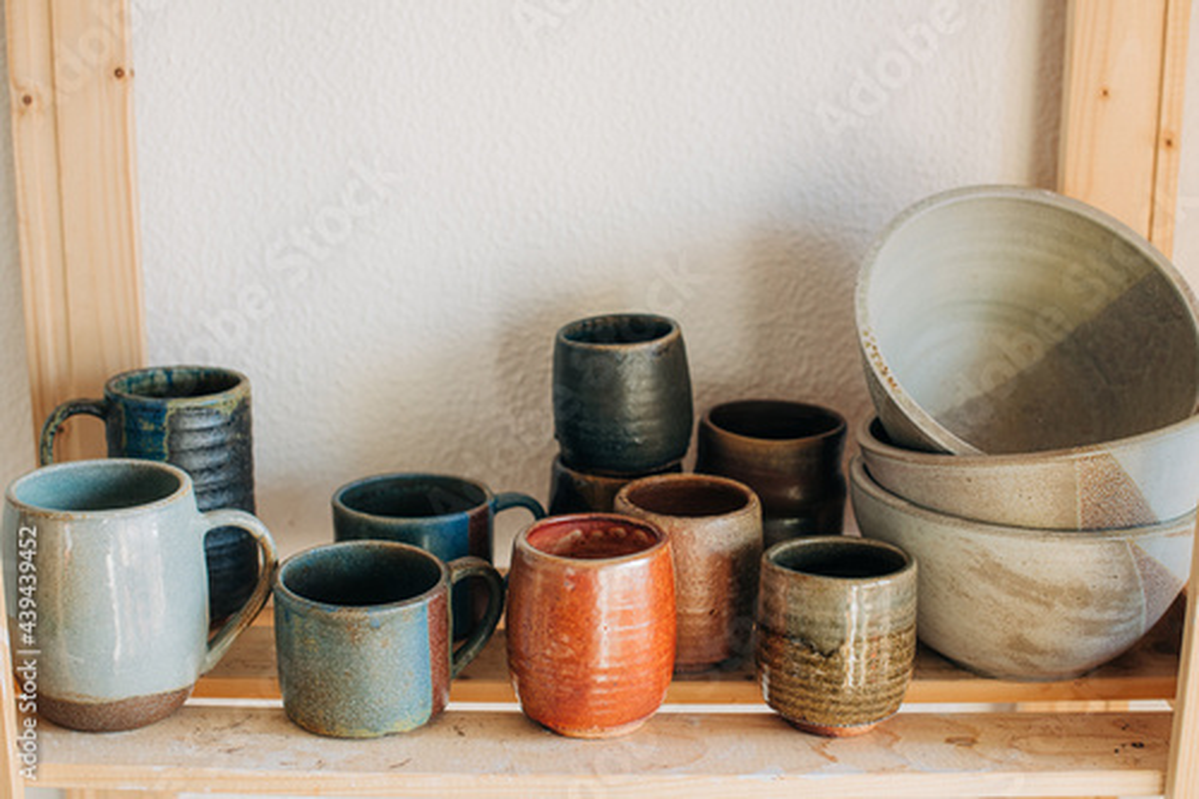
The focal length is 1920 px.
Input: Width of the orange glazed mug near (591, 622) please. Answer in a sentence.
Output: A grasp on the orange glazed mug near (591, 622) requires a jaw opening of about 7.6 cm.
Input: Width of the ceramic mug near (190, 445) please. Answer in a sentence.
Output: A grasp on the ceramic mug near (190, 445) requires a jaw opening of about 10.9 cm.
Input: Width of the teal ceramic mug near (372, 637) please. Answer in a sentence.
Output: A grasp on the teal ceramic mug near (372, 637) requires a jaw opening of about 11.2 cm.
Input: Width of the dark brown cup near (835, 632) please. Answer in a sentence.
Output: A grasp on the dark brown cup near (835, 632) requires a jaw opening of about 7.2 cm.
